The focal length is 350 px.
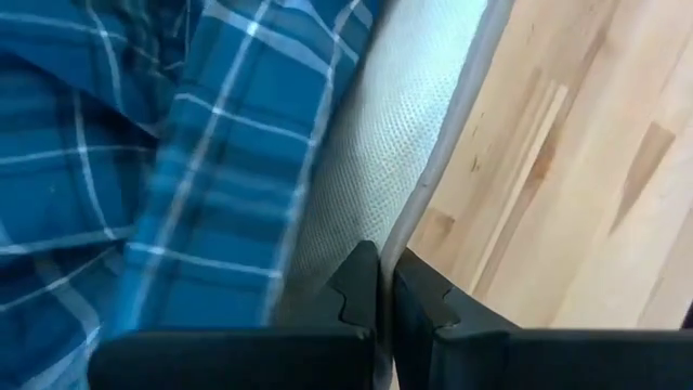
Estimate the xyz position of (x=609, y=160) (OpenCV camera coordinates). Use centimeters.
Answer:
(24.1, -3.5, 32.2)

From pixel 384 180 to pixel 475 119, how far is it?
21.7cm

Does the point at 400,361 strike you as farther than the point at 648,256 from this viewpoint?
No

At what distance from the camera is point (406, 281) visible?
77 mm

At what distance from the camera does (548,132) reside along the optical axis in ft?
1.010

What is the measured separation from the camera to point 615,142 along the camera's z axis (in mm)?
321

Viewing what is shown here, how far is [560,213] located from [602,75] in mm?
130

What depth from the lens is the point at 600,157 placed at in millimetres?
320

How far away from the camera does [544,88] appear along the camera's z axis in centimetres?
30.3

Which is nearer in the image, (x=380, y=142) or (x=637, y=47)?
(x=380, y=142)

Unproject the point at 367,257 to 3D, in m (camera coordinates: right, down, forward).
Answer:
(0.005, 0.015, 0.092)

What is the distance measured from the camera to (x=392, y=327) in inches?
3.40

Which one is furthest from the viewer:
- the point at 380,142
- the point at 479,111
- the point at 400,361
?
the point at 479,111

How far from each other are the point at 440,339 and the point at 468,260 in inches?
10.51

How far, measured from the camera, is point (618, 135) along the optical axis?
32.1 centimetres

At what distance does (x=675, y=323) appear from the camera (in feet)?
1.161

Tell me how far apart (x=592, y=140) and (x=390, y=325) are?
12.72 inches

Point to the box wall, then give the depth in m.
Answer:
(379, 142), 0.115 m
